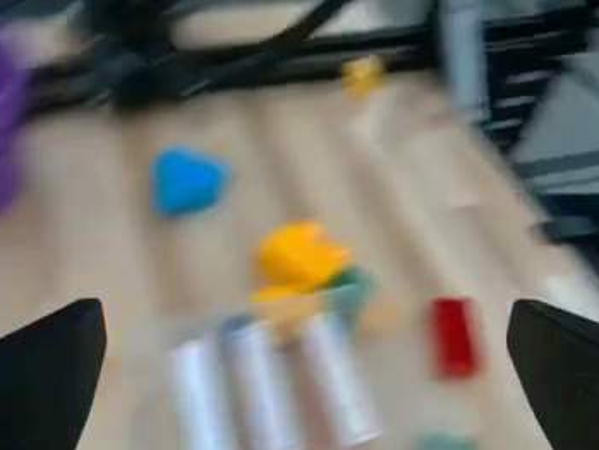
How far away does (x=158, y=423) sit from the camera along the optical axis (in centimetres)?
39.4

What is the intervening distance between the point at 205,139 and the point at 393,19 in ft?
1.048

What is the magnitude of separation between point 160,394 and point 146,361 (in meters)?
0.030

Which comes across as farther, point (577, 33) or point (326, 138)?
point (577, 33)

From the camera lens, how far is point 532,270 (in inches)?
21.19

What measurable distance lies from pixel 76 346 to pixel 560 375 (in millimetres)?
80

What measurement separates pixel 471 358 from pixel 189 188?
283 millimetres

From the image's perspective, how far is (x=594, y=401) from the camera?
0.086 m

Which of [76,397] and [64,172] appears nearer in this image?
[76,397]

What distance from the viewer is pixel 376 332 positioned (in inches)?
18.52

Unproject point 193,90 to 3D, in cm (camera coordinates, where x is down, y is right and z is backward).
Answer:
(-15.3, -12.2, -62.6)

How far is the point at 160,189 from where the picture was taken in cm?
51.4

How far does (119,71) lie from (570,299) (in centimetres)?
50.2

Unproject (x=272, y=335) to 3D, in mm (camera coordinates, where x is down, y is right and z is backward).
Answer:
(85, -22, -424)

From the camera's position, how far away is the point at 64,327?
8.8 centimetres

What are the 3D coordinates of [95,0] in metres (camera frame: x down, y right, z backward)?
(-0.224, -0.205, -0.544)

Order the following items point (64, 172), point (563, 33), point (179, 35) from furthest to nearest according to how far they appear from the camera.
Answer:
point (563, 33)
point (179, 35)
point (64, 172)

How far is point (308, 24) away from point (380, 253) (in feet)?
0.927

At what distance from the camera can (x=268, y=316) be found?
41.9 centimetres

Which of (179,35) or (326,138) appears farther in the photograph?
(179,35)

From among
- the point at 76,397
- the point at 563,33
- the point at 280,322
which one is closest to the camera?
the point at 76,397

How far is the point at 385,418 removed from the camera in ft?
1.384

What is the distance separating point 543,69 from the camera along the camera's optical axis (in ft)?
2.671
